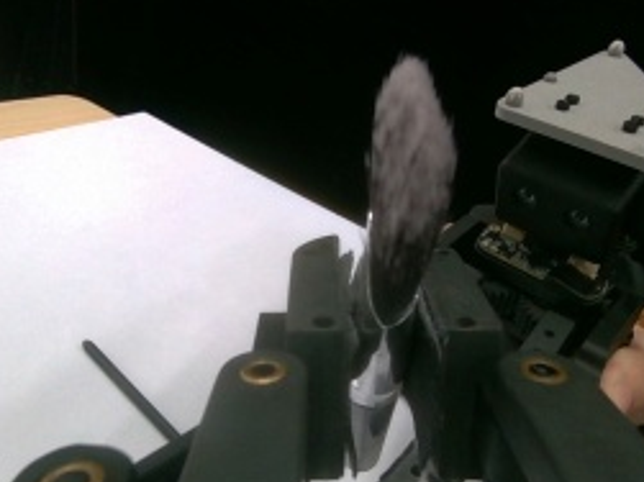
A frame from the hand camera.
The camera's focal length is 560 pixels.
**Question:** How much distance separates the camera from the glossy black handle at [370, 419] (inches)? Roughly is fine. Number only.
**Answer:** 4

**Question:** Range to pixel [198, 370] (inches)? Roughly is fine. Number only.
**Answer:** 13

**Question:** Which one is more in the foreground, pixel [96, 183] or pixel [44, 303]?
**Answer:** pixel [44, 303]

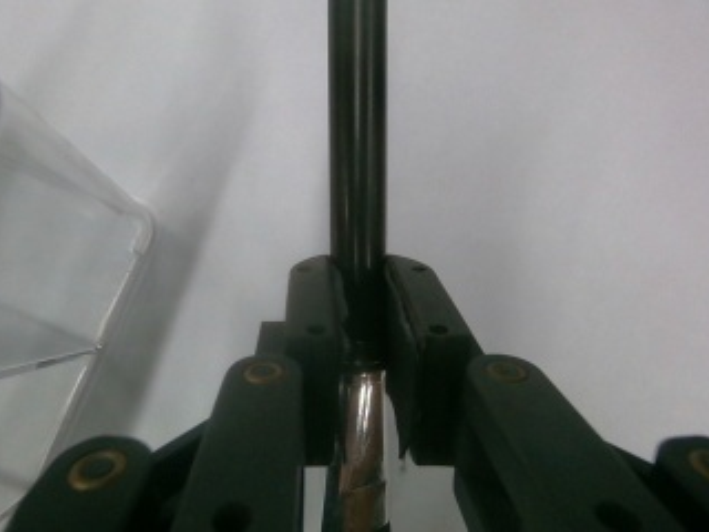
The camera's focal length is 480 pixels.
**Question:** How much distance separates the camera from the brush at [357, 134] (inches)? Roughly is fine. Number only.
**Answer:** 3

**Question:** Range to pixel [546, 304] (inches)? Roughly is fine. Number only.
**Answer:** 6

